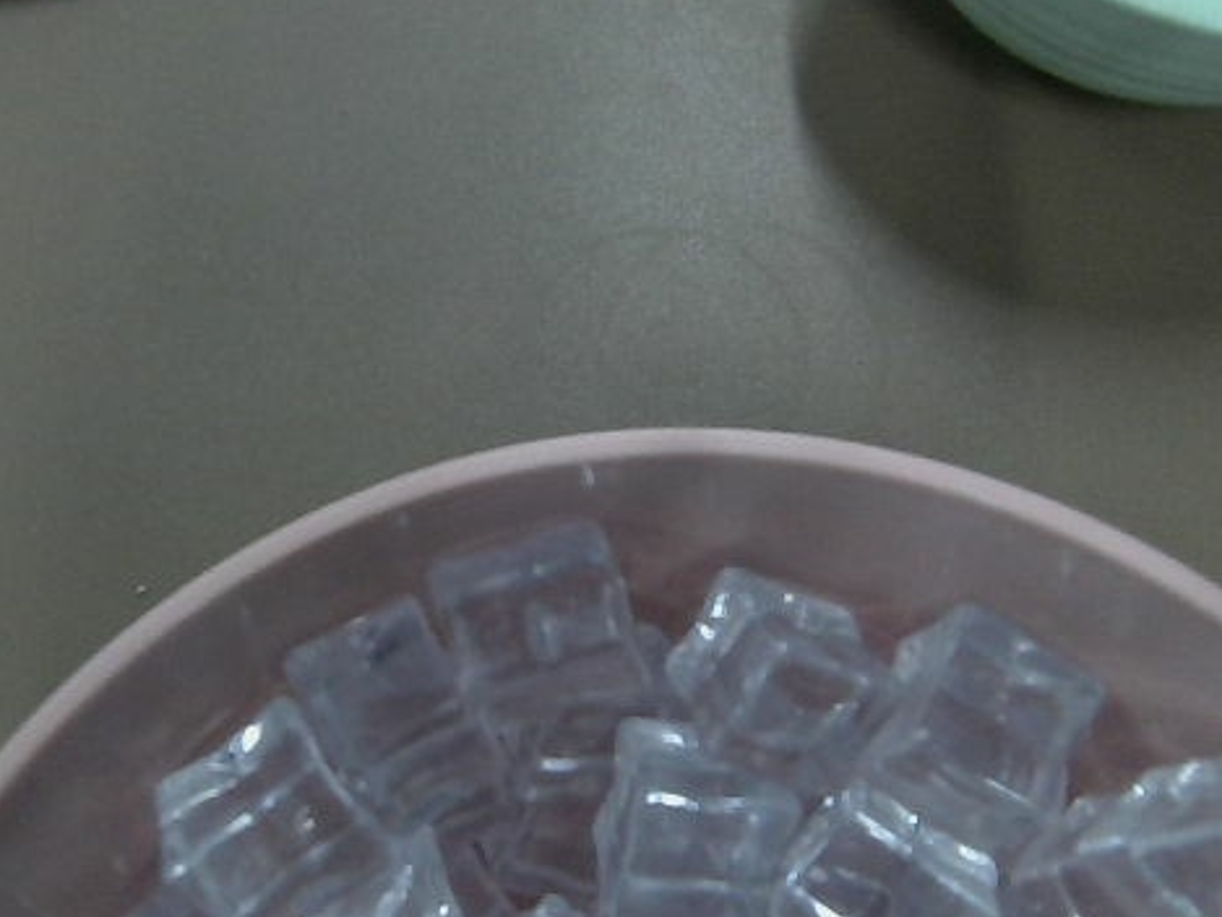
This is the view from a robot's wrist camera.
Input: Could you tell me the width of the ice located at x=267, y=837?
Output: 0.024 meters
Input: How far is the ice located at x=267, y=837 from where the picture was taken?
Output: 0.163 meters
